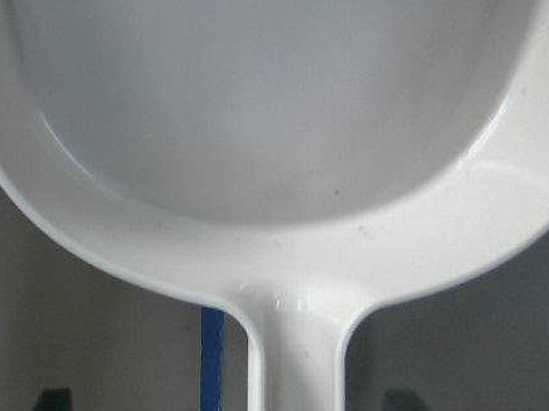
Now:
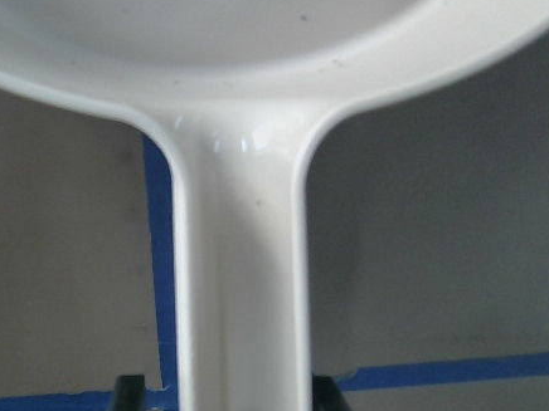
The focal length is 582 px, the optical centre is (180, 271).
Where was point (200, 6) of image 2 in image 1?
[257, 178]
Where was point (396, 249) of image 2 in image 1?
[396, 363]
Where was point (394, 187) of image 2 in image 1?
[398, 315]
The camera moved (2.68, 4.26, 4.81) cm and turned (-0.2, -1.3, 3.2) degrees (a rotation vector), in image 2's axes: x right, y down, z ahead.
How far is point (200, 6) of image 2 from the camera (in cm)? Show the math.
In image 1: (257, 178)
Lens distortion: small
With the camera's turn undone = (257, 178) rotated by (0.2, 1.3, -3.2) degrees = (265, 171)
Parallax in y = 171 - 6 = 165 px
Pixels from centre = 171 - 271 = -100 px
Depth = (focal length * move down - pixels from centre * move ahead) / parallax = (582 * 4.26 - (-100) * 4.81) / 165 = (2479.32 - (-481)) / 165 = 2960.32 / 165 = 17.9 cm
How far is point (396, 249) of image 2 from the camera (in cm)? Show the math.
In image 1: (396, 363)
Lens distortion: small
With the camera's turn undone = (396, 363) rotated by (0.2, 1.3, -3.2) degrees = (416, 349)
Parallax in y = 349 - 249 = 100 px
Pixels from centre = 349 - 271 = 78 px
Depth = (focal length * move down - pixels from centre * move ahead) / parallax = (582 * 4.26 - 78 * 4.81) / 100 = (2479.32 - 375.18) / 100 = 2104.14 / 100 = 21.0 cm
